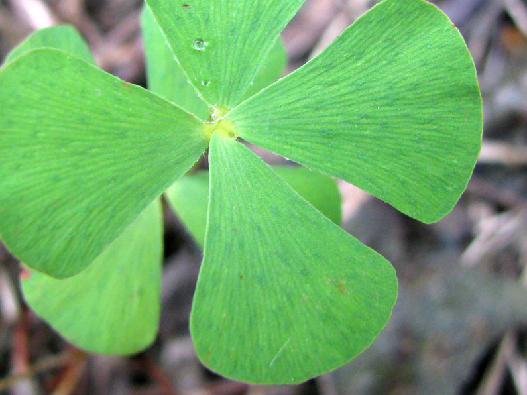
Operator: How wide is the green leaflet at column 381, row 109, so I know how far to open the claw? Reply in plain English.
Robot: Probably around 1.5 cm.
